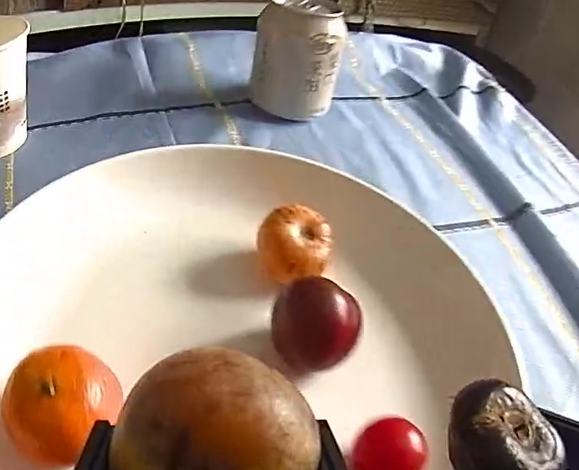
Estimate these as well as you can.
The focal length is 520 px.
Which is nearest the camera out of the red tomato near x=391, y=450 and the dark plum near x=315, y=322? the red tomato
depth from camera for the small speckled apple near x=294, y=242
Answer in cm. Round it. about 24 cm
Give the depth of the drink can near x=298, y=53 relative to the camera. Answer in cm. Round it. about 35 cm
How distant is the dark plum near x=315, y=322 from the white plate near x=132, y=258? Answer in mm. about 101 mm
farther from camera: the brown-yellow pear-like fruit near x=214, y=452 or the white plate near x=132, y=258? the white plate
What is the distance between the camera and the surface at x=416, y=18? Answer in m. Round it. about 1.34 m
